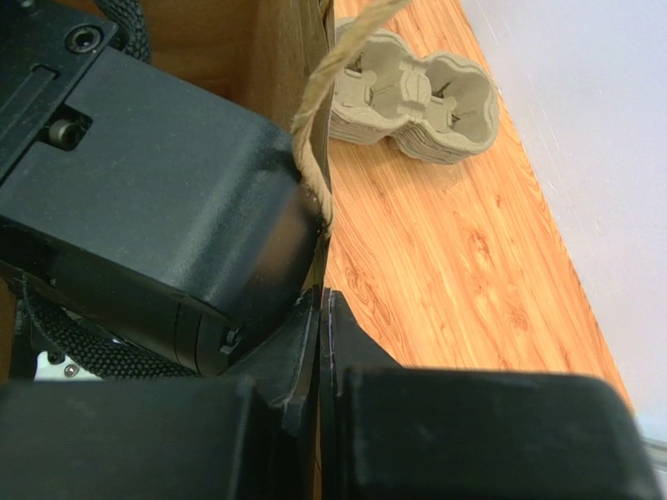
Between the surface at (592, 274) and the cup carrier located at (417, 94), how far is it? 0.404 metres
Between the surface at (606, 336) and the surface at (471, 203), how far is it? 0.313 metres
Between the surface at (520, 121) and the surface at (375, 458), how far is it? 0.690 metres
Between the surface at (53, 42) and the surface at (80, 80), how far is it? 0.011 metres
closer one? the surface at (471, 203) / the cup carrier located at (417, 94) the cup carrier located at (417, 94)
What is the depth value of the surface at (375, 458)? 0.031 metres
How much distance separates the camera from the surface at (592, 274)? 0.658 metres
